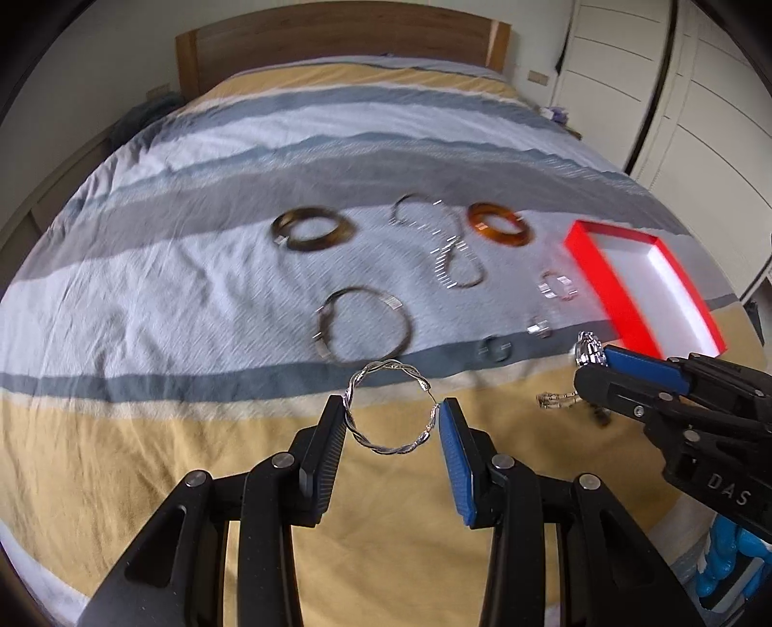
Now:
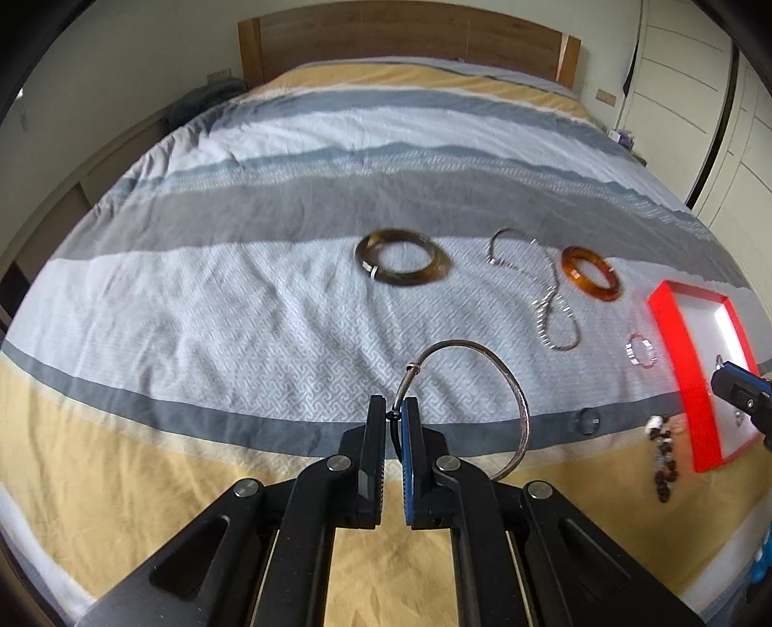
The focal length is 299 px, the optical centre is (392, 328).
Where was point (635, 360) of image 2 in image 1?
[551, 293]
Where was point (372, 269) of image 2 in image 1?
[281, 241]
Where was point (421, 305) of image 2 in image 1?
[326, 263]
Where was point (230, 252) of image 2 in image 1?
[168, 246]
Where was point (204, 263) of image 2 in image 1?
[145, 260]
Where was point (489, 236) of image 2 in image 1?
[393, 202]
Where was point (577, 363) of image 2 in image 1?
[481, 297]
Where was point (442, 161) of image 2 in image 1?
[356, 146]
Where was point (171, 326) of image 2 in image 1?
[120, 316]
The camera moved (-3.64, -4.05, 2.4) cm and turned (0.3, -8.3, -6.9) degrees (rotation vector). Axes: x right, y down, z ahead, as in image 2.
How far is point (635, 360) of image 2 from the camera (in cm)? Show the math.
Same point in image 1: (551, 293)
Lens distortion: too large to triangulate
Depth by eye ≈ 20.7 cm
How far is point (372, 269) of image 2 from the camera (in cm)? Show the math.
Same point in image 1: (281, 241)
Lens distortion: too large to triangulate
Depth by eye ≈ 24.9 cm
